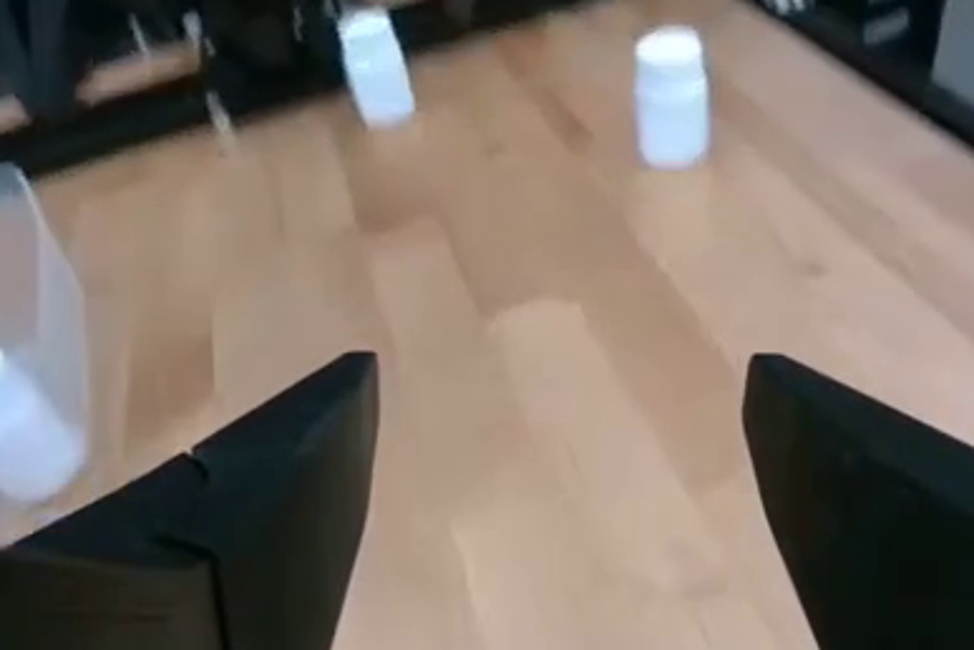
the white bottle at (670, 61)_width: 4.0 centimeters
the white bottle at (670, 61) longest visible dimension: 7.9 centimeters
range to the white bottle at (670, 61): 44.0 centimeters
